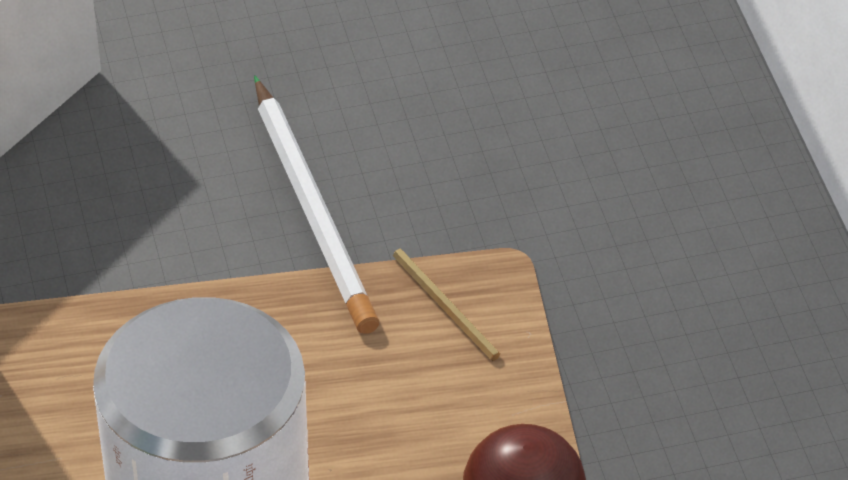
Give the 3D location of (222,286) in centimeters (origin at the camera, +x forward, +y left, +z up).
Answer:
(106.4, 7.6, -1.8)

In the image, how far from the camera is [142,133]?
44.09 inches

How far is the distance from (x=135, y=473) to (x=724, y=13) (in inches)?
15.69

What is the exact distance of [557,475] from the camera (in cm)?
95.8

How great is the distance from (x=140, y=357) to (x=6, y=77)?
0.238 metres

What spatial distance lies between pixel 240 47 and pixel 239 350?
29.1 cm

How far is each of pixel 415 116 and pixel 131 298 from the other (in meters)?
0.144

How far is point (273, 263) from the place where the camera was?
107.4 cm

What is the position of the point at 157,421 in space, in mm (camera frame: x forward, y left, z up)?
(866, 82, -56)

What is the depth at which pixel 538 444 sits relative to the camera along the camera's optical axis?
961mm

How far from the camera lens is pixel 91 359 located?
1040 mm

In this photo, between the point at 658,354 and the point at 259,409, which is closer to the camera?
the point at 259,409

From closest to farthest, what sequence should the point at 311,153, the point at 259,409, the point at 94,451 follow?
the point at 259,409
the point at 94,451
the point at 311,153

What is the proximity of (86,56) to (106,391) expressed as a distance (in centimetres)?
28.3

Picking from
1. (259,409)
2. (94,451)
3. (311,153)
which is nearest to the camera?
(259,409)

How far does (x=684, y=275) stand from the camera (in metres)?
1.071

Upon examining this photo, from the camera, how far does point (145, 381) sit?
0.876 meters

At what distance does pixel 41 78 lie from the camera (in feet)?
3.633

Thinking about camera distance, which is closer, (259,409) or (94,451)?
(259,409)

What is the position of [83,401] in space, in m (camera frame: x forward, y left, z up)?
(1.027, 0.124, -0.059)

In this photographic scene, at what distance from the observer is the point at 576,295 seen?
3.491 feet

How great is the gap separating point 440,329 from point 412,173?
0.082m

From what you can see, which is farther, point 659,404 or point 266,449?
point 659,404
